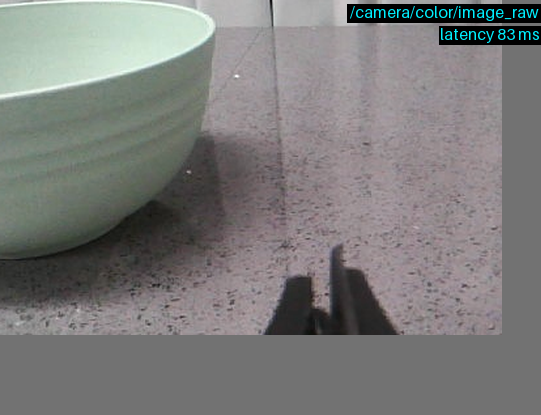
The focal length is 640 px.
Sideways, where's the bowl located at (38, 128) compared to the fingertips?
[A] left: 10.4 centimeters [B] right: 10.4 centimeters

[A] left: 10.4 centimeters

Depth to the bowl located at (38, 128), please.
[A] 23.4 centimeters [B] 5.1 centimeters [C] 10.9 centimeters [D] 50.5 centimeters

[A] 23.4 centimeters

